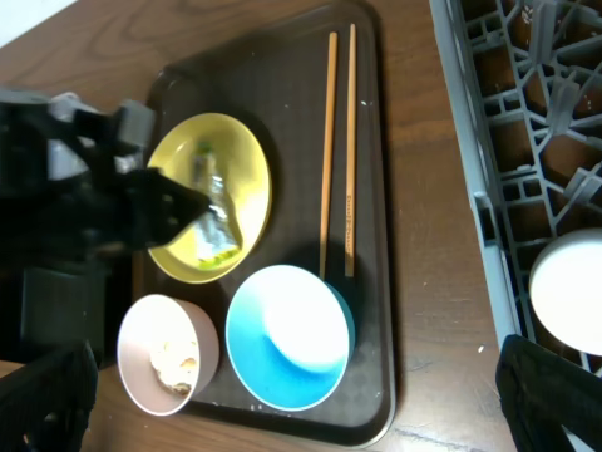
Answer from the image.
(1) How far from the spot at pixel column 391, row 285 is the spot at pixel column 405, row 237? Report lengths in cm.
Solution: The 3D distance between the spot at pixel column 405, row 237 and the spot at pixel column 391, row 285 comes to 4.2 cm.
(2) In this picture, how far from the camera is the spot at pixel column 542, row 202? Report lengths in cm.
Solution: From where the picture was taken, the spot at pixel column 542, row 202 is about 29.1 cm away.
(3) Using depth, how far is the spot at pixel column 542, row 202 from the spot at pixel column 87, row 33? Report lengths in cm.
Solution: Taking depth into account, the spot at pixel column 542, row 202 and the spot at pixel column 87, row 33 are 65.3 cm apart.
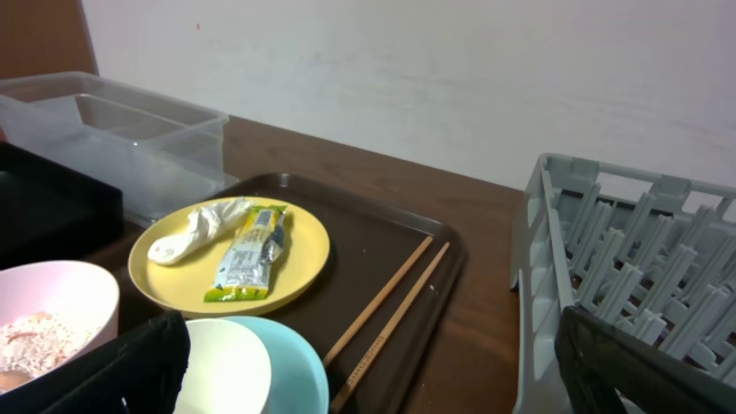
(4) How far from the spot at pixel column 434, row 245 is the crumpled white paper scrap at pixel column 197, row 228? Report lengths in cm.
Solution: The 3D distance between the crumpled white paper scrap at pixel column 197, row 228 and the spot at pixel column 434, row 245 comes to 25.2 cm.
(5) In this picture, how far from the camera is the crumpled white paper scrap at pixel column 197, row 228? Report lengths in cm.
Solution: From where the picture was taken, the crumpled white paper scrap at pixel column 197, row 228 is about 36.4 cm away.
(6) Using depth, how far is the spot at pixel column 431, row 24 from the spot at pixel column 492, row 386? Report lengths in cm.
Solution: Taking depth into account, the spot at pixel column 431, row 24 and the spot at pixel column 492, row 386 are 47.9 cm apart.
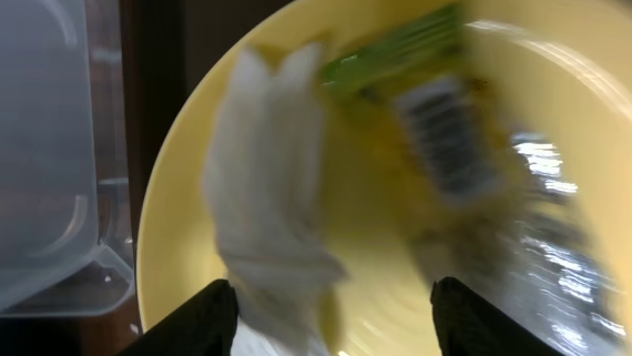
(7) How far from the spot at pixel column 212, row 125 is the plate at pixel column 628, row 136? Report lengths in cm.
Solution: The 3D distance between the plate at pixel column 628, row 136 and the spot at pixel column 212, row 125 comes to 12.4 cm.
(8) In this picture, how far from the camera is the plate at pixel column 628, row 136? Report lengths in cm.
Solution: From where the picture was taken, the plate at pixel column 628, row 136 is about 10.3 cm away.
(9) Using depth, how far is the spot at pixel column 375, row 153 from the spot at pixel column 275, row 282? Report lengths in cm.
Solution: Taking depth into account, the spot at pixel column 375, row 153 and the spot at pixel column 275, row 282 are 4.9 cm apart.
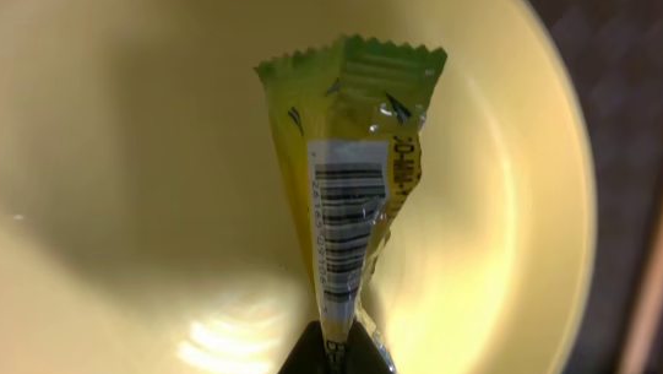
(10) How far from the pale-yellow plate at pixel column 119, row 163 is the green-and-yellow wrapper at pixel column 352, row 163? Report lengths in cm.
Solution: The 3D distance between the green-and-yellow wrapper at pixel column 352, row 163 and the pale-yellow plate at pixel column 119, row 163 comes to 5.8 cm.
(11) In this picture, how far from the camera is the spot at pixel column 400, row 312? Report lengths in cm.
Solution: From where the picture was taken, the spot at pixel column 400, row 312 is about 12.0 cm away.
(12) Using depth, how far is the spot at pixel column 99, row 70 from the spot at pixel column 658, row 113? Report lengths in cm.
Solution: Taking depth into account, the spot at pixel column 99, row 70 and the spot at pixel column 658, row 113 are 16.4 cm apart.
